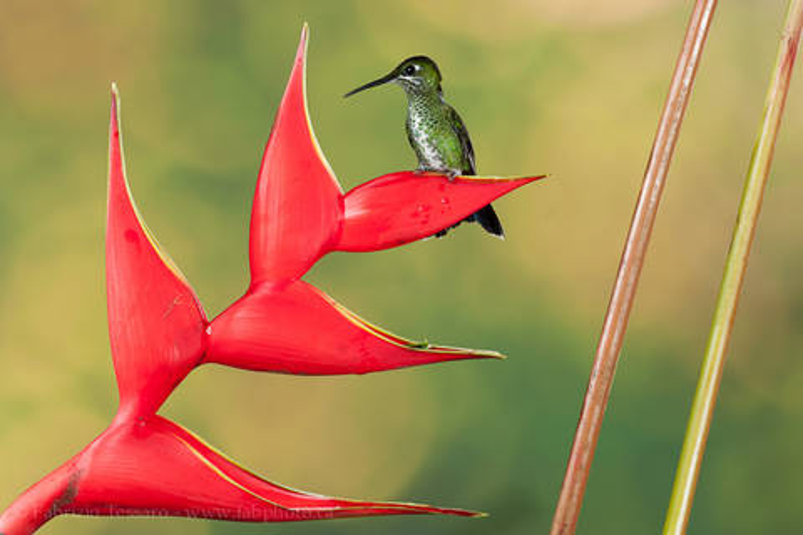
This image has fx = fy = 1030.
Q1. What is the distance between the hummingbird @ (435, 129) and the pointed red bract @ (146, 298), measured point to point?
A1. About 7.5 in

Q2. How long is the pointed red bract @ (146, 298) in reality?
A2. About 5.1 in

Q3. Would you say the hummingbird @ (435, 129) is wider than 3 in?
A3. Nope

